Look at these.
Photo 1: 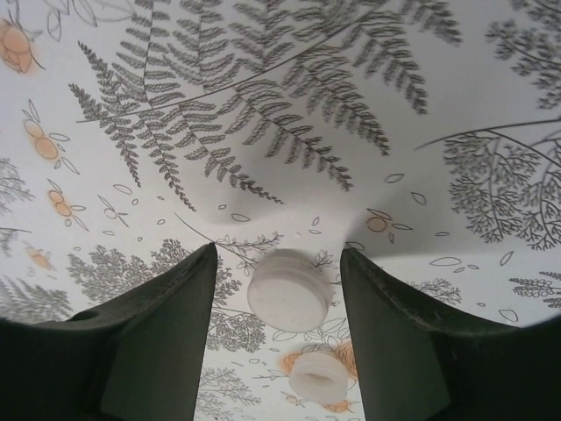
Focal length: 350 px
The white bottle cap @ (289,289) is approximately 4.0 cm in width.
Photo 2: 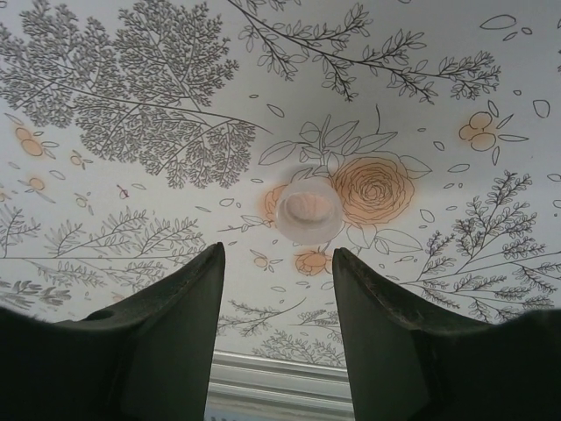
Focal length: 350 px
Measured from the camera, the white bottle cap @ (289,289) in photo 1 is 16.3 cm away.
